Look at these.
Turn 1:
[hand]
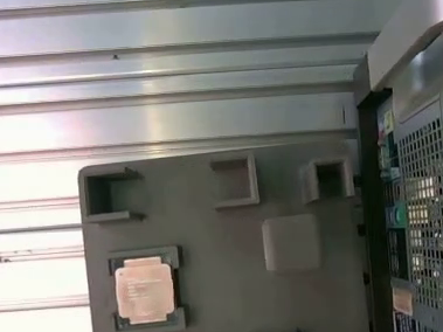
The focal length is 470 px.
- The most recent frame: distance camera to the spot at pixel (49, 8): 403 millimeters
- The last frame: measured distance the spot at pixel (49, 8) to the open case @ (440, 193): 336 millimeters
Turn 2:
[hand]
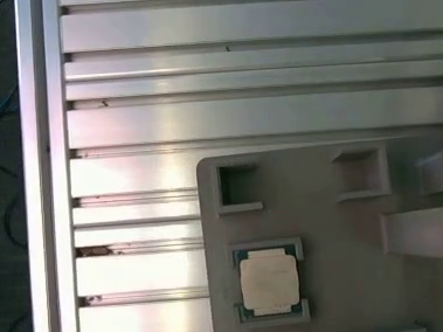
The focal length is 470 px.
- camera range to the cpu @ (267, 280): 342 millimeters
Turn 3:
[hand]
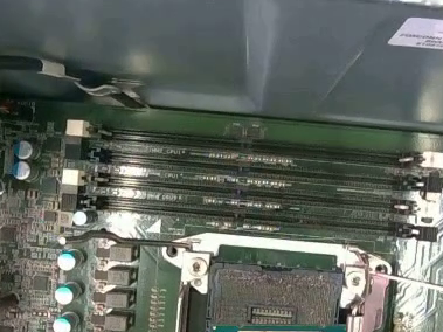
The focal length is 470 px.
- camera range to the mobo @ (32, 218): 213 millimeters
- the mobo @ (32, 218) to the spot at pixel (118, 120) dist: 59 millimeters
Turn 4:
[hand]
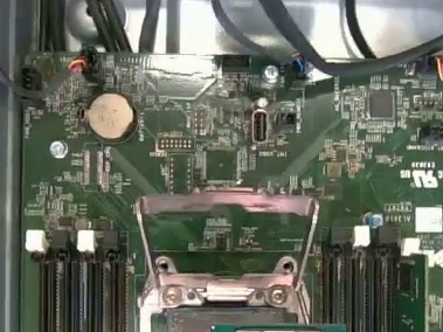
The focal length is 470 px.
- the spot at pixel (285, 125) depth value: 210 millimeters
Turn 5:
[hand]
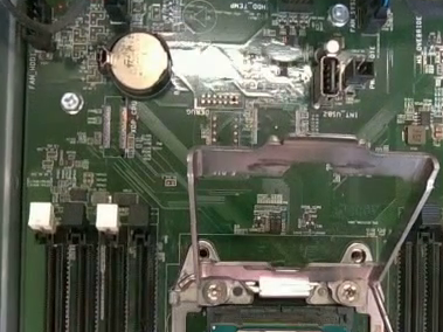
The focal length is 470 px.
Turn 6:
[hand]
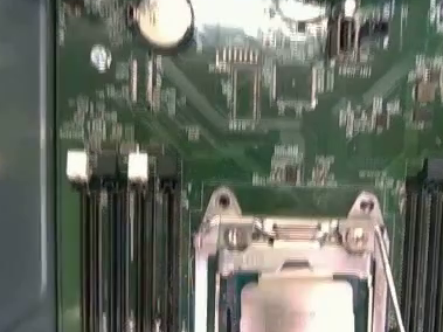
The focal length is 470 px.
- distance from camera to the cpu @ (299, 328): 171 millimeters
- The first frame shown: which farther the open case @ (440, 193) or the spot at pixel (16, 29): the spot at pixel (16, 29)
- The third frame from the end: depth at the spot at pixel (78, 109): 211 millimeters
